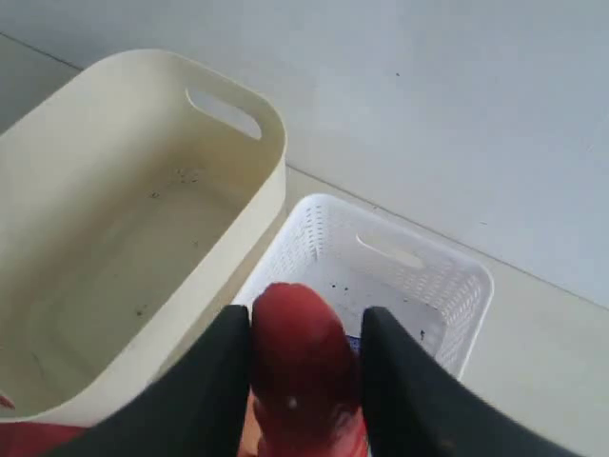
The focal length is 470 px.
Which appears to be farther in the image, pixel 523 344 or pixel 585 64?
pixel 523 344

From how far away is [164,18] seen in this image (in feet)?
1.293

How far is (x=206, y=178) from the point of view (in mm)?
463

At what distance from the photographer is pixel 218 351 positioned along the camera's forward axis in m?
0.090

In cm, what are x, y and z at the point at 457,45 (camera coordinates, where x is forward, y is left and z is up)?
(26.6, -8.7, 9.2)

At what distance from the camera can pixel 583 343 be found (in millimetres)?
366

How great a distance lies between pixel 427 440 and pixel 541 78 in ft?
0.798

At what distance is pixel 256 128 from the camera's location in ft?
1.259

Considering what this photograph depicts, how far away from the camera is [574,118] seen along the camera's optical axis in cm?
26.3

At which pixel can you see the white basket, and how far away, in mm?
[428,287], 362 mm

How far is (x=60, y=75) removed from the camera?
54.9 cm

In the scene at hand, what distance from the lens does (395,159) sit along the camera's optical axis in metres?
0.373

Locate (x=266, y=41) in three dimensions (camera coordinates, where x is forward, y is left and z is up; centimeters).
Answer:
(34.8, 2.6, 12.4)

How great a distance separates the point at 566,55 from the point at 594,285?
20.8 cm

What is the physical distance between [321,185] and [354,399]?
1.251 feet

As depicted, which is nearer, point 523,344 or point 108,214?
point 523,344

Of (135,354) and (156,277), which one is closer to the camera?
(135,354)

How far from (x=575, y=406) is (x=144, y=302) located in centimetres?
34.3
